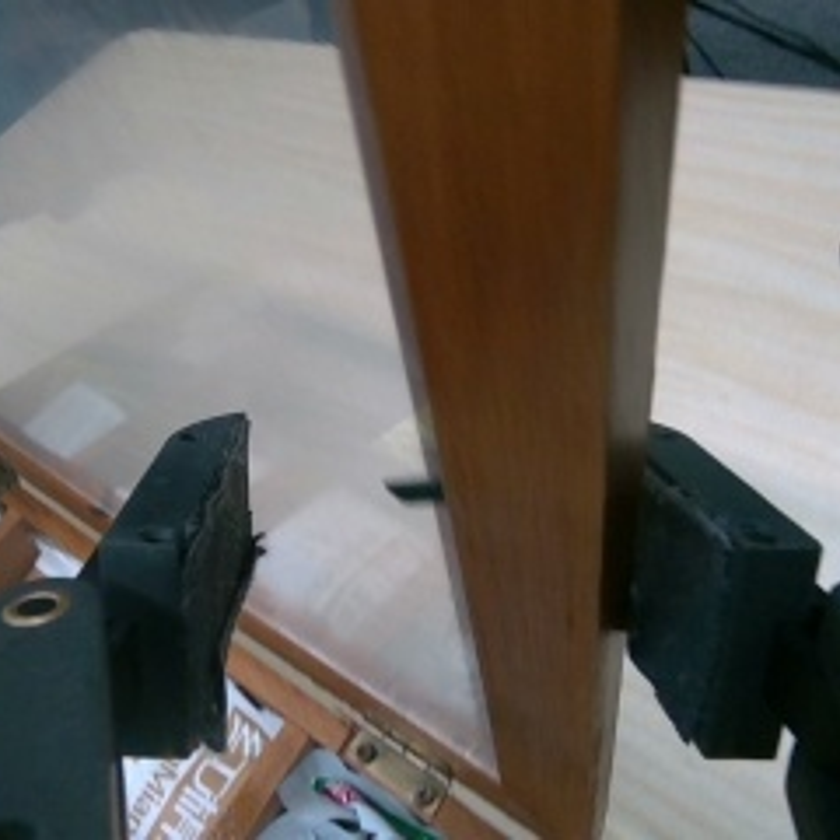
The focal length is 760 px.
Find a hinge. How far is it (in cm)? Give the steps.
Pixel: (383, 757)
Endpoints: (356, 737), (441, 798)
Apparent size = √((441 - 356)² + (798 - 737)²) = 105 px
True size ≈ 2.3 cm
Depth = focal length · true size / apparent size = 760 · 2.3 / 105 = 16.6 cm
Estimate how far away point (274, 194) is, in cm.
7.1
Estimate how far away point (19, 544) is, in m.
0.246
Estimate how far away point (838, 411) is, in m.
0.240
